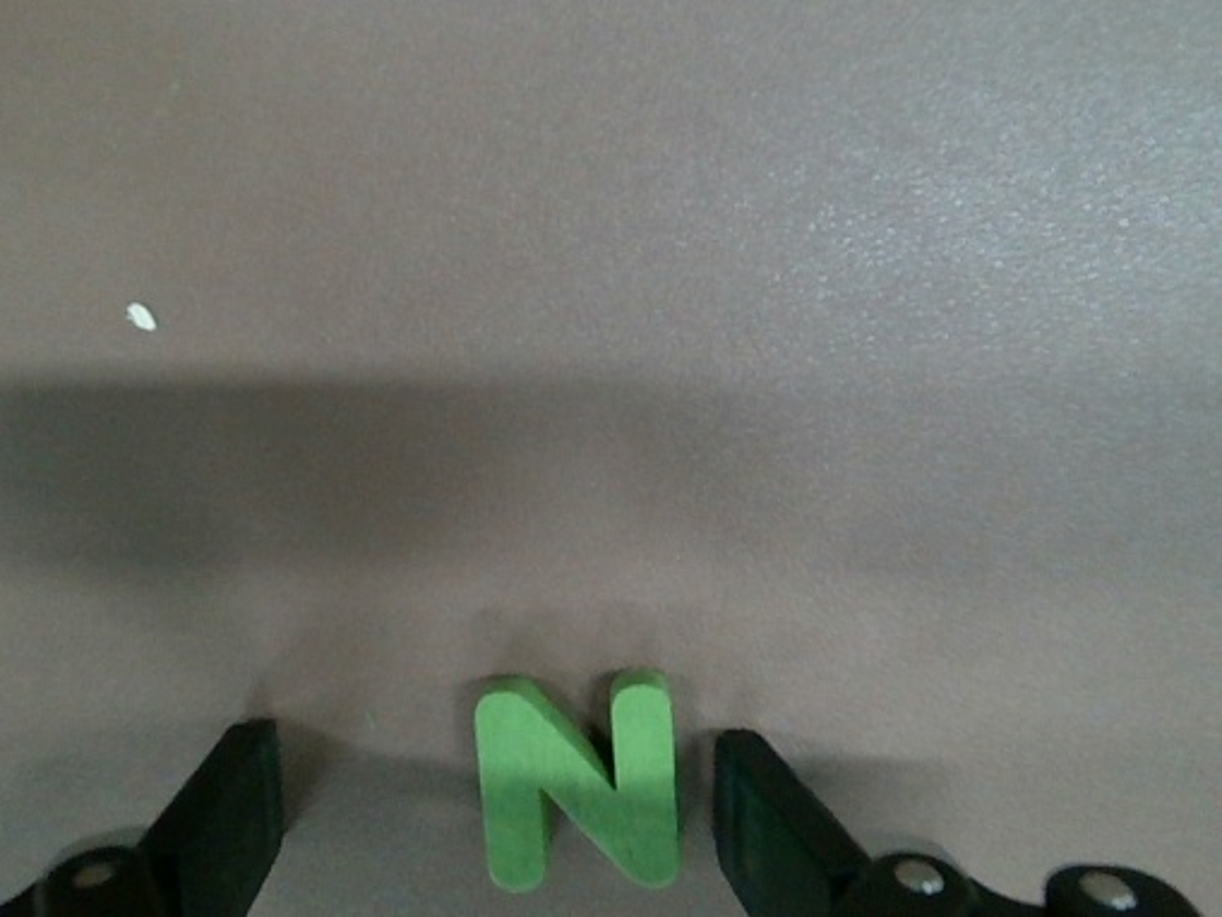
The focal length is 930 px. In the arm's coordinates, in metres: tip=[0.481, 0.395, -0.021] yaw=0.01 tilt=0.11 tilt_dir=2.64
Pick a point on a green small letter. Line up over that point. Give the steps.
Green small letter: pixel (536, 754)
Where the gripper would land: (503, 747)
Offset right in the image ≈ 0.009 m
Offset up in the image ≈ 0.009 m
Image right, in the arm's axes = (cos(yaw), sin(yaw)) = (cos(0.01), sin(0.01)) = (1.000, 0.010)
Image up, in the arm's axes = (-sin(yaw), cos(yaw)) = (-0.010, 1.000)
Move = offset right × image right + offset up × image up = 0.009 × (1.000, 0.010) + 0.009 × (-0.010, 1.000) = (0.009, 0.009) m
New position = tip + move = (0.481, 0.395) + (0.009, 0.009) = (0.490, 0.404) m
Distance to move = √(0.009² + 0.009²) = 0.013 m
Already lined up (within 0.02 m)? 0.013 < 0.02, so yes
